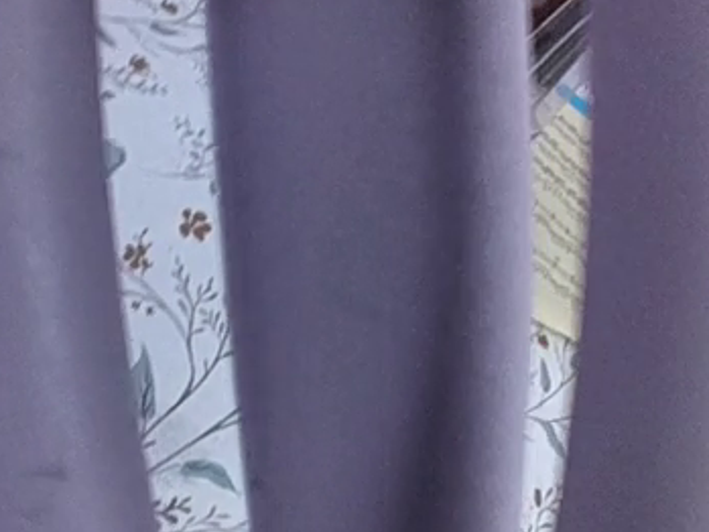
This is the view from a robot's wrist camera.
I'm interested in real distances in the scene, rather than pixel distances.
As the crow flies, the point at (328, 212) to the point at (204, 244) is 27.3 cm.
Along the camera's viewing axis, the point at (155, 43) is 34.3 cm out.
The point at (196, 248) lies at a distance from the point at (155, 43) of about 12.1 cm.
The image puts the point at (301, 348) at a depth of 4.7 cm.
The image puts the point at (222, 461) at a depth of 26.9 cm.
